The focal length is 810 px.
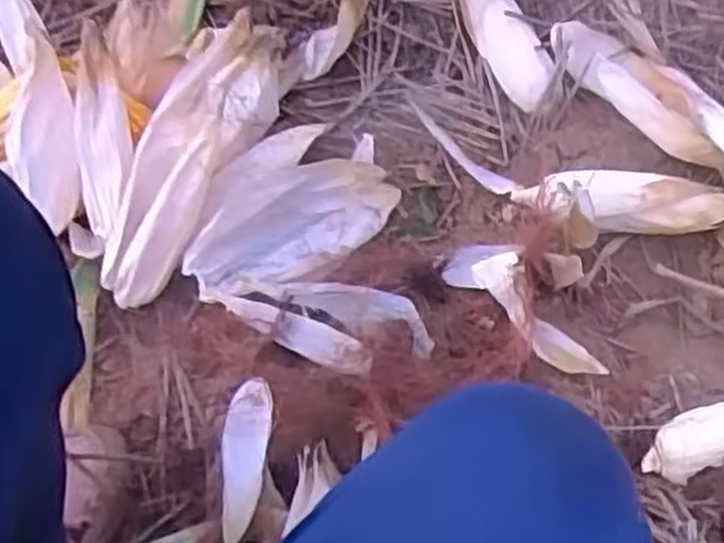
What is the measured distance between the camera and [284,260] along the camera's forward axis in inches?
35.01

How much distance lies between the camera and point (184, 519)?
74.1 centimetres

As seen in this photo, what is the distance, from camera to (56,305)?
0.516 metres

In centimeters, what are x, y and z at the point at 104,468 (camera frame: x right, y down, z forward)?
(-20.1, 16.4, 76.7)

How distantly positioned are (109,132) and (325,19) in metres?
0.301

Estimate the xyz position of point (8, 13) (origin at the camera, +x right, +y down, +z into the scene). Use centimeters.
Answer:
(-35.4, -27.6, 99.9)

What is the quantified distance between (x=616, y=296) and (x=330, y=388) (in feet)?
0.958

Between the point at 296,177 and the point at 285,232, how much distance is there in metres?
0.060

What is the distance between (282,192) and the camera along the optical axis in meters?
0.888

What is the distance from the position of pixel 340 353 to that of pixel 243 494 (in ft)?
0.468

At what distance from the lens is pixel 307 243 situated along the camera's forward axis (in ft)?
2.920

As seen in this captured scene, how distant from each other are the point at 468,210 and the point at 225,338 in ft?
0.900

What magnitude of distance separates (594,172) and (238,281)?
0.370 meters

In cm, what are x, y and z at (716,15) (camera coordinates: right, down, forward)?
(43.7, -32.3, 93.6)

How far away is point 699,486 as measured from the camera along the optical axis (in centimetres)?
62.9

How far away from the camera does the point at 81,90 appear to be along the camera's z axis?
939mm

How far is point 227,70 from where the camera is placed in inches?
36.55

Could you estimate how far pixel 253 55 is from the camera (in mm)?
950
